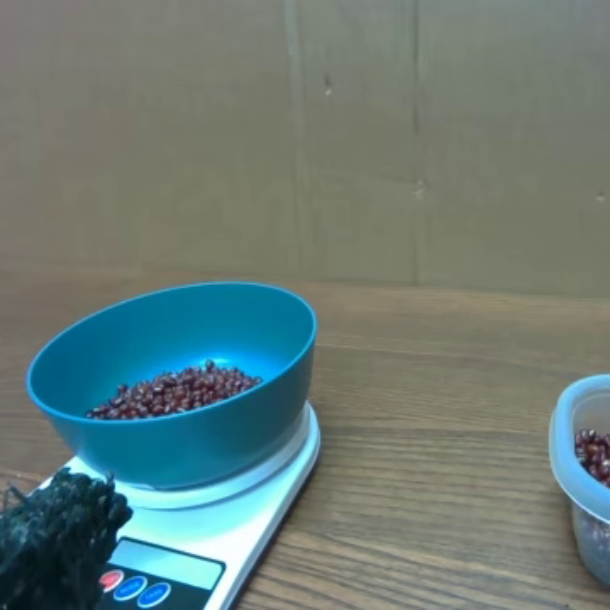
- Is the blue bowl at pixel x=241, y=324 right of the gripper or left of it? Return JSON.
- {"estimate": "left"}
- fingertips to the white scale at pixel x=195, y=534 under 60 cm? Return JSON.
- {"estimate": true}
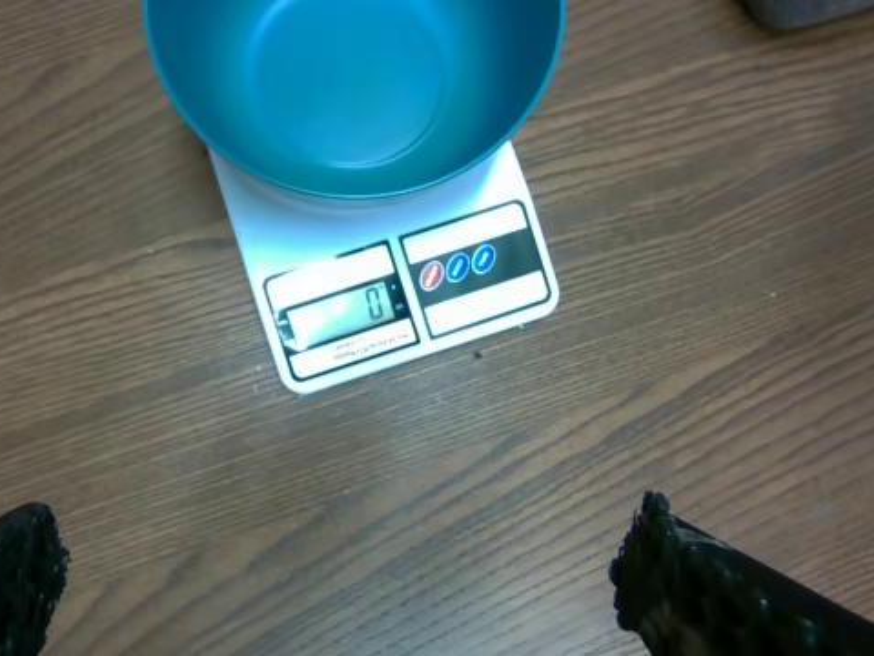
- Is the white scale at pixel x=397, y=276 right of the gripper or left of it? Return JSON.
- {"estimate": "right"}
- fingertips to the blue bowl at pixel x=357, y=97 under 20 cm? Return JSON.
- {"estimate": false}
